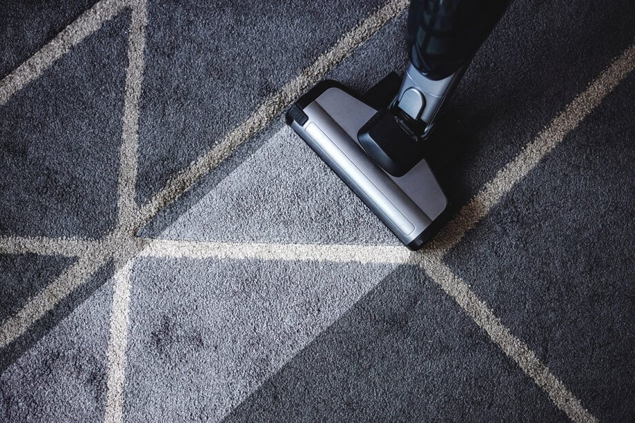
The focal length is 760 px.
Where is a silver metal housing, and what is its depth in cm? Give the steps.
Location: (363, 172)
Edges: (309, 103), (428, 227)
Size in the image = √((428 − 309)² + (227 − 103)²) = 172 px
Actual size ≈ 23.0 cm
Distance from the camera = focal length × actual size ÷ size in the image = 760 × 23.0 ÷ 172 = 101.6 cm
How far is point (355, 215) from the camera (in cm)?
105.5
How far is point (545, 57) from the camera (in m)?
1.087
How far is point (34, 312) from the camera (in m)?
1.031
